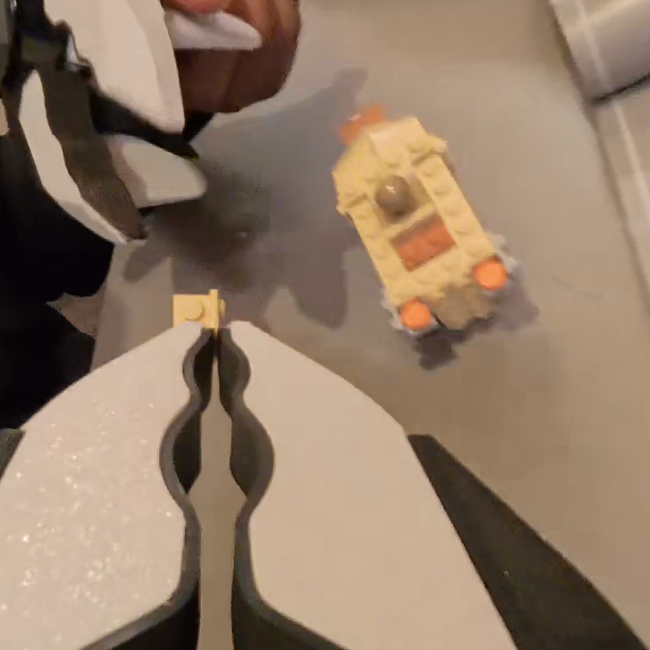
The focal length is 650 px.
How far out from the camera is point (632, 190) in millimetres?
224

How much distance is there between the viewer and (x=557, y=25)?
298 mm

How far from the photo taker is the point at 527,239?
23.8 centimetres

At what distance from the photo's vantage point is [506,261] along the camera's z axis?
19.5 cm

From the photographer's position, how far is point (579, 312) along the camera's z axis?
0.211 meters

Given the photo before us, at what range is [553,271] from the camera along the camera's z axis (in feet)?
0.738

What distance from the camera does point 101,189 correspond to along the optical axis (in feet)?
0.638

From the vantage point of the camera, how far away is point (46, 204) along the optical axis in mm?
408

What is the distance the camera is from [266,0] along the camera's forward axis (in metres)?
0.251
